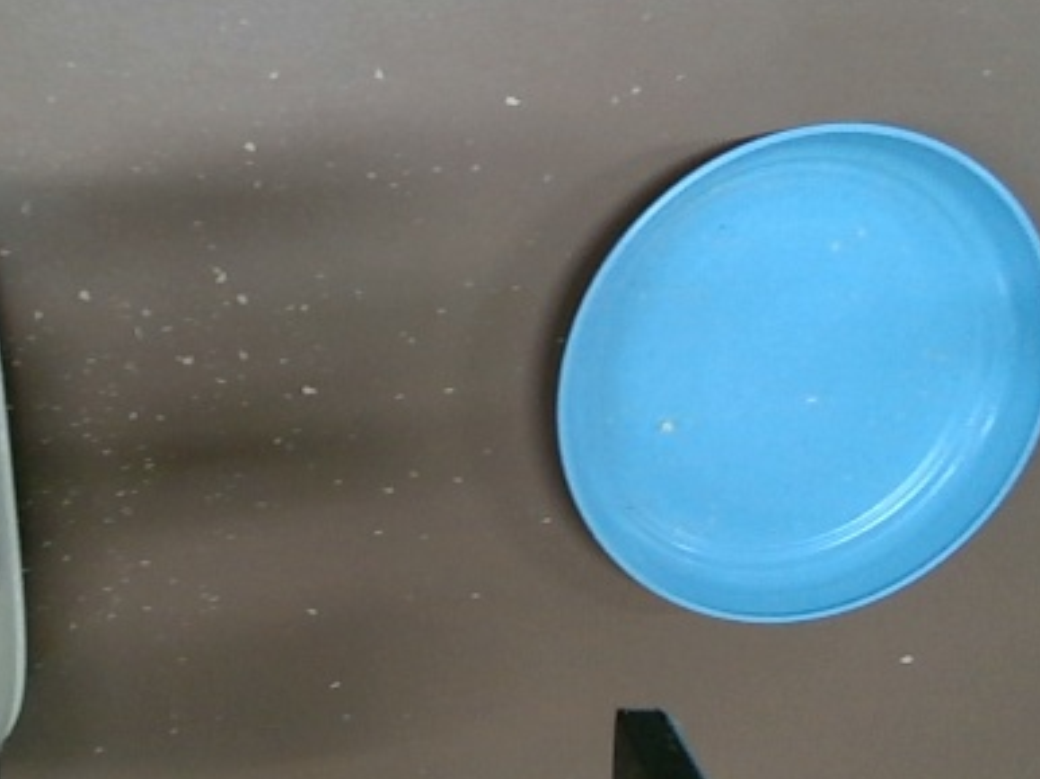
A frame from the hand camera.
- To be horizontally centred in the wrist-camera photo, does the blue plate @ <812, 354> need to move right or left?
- Left.
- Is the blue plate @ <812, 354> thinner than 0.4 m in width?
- Yes.
